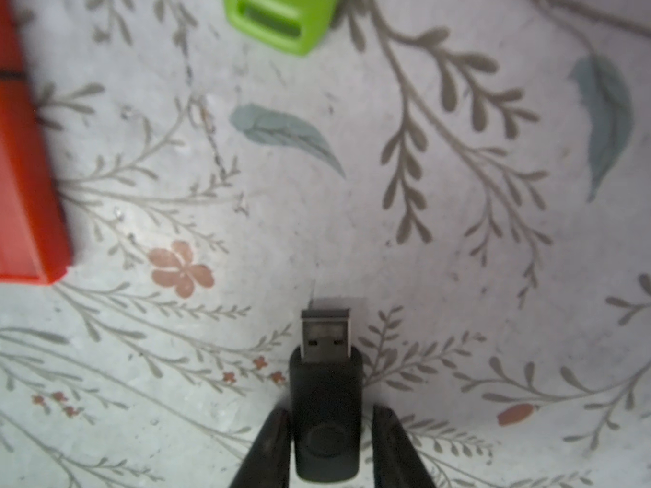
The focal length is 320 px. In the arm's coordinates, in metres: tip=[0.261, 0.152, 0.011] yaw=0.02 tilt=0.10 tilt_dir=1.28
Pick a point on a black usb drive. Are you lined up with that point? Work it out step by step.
Black usb drive: pixel (326, 397)
Going straight down, the gripper lands at: (333, 428)
Offset right in the picture ≈ -0.002 m
Offset up in the picture ≈ 0.016 m
Picture right, in the arm's axes = (cos(yaw), sin(yaw)) = (cos(0.02), sin(0.02)) = (1.000, 0.020)
Picture up, in the arm's axes = (-sin(yaw), cos(yaw)) = (-0.020, 1.000)
Move = offset right · picture right + offset up · picture up = -0.002 · (1.000, 0.020) + 0.016 · (-0.020, 1.000) = (-0.002, 0.016) m
Goal = tip + move = (0.261, 0.152) + (-0.002, 0.016) = (0.259, 0.168) m
Distance to move = √((-0.002)² + 0.016²) = 0.016 m
Lined up (within 0.02 m)? 0.016 < 0.02, so yes
